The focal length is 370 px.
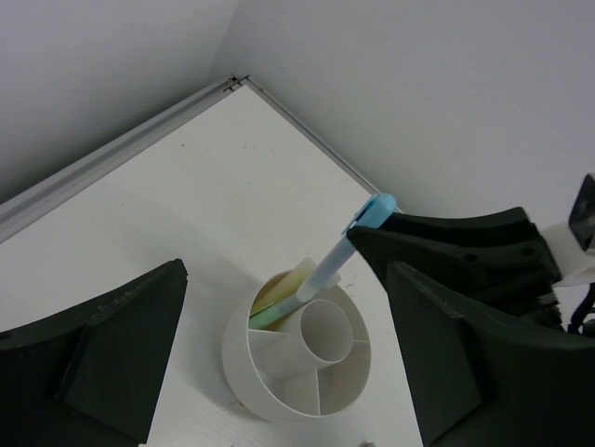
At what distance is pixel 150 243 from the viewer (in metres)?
0.421

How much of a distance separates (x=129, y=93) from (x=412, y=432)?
0.634m

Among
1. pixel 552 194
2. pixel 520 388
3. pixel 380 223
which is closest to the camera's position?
pixel 520 388

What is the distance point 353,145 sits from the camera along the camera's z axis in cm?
75.3

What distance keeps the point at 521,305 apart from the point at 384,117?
20.97 inches

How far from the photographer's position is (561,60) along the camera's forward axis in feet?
1.736

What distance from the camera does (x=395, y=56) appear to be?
0.622m

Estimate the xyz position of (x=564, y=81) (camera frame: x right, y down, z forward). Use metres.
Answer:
(0.397, -0.214, 0.542)

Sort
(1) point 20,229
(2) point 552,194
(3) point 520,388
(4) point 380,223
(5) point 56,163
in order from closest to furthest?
(3) point 520,388
(4) point 380,223
(1) point 20,229
(5) point 56,163
(2) point 552,194

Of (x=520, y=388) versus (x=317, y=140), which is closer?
(x=520, y=388)

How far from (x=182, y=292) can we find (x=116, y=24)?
431 millimetres

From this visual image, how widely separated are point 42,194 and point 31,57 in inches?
5.58

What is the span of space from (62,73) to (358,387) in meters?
0.478

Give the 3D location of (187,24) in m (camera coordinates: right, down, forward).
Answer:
(-0.180, -0.316, 0.573)

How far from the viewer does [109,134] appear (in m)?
0.585

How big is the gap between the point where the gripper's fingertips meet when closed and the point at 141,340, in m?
0.060

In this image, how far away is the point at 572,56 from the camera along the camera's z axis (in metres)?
0.522

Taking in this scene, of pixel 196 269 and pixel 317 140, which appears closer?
pixel 196 269

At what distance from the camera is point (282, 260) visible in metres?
0.506

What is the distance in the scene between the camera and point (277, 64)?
72.1 centimetres

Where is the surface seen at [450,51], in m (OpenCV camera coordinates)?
(0.241, -0.277, 0.582)

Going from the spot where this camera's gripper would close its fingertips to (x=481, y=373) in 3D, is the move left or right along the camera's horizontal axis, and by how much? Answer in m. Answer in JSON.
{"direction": "right", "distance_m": 0.044}

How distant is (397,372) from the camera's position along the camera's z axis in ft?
1.685

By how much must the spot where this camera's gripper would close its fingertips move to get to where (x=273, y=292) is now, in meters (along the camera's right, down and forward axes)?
(-0.021, 0.052, 0.228)

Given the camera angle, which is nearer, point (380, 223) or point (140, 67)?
point (380, 223)

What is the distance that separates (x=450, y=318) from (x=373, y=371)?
1.466 feet

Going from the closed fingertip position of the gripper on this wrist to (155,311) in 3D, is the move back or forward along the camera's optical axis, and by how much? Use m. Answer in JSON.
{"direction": "back", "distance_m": 0.029}
